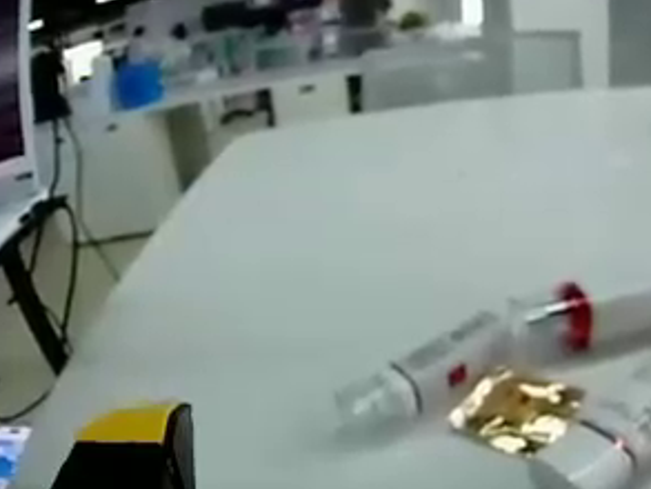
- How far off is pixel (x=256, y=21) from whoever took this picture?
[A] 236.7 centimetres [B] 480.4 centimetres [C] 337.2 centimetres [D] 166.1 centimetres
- B
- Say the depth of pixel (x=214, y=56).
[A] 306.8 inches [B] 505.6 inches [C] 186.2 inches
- C
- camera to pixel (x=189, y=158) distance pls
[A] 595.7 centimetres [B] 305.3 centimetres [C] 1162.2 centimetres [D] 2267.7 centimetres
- B
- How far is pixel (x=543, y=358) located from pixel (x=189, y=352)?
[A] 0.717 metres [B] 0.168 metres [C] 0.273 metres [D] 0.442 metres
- C
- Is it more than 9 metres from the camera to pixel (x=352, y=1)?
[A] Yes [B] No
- B
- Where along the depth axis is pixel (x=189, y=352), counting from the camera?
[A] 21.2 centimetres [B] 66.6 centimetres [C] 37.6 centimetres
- C
